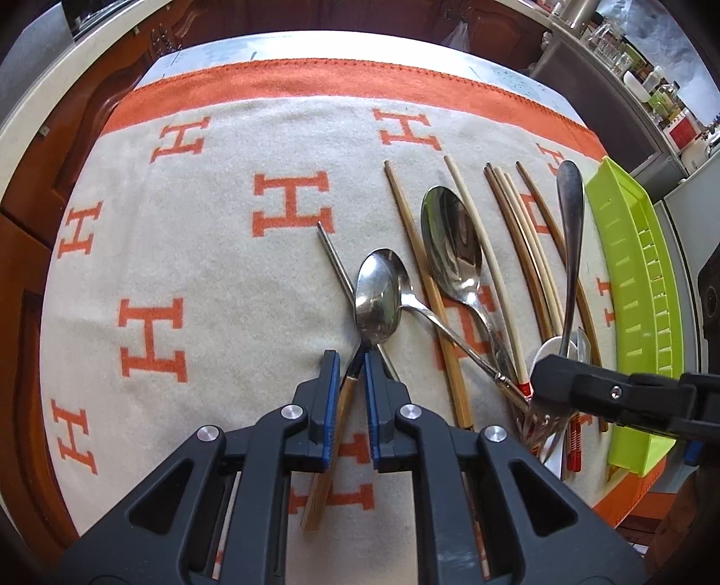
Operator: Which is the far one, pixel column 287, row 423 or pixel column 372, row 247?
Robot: pixel column 372, row 247
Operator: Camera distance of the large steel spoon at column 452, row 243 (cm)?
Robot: 13.6 cm
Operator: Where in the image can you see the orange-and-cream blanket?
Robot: column 216, row 252
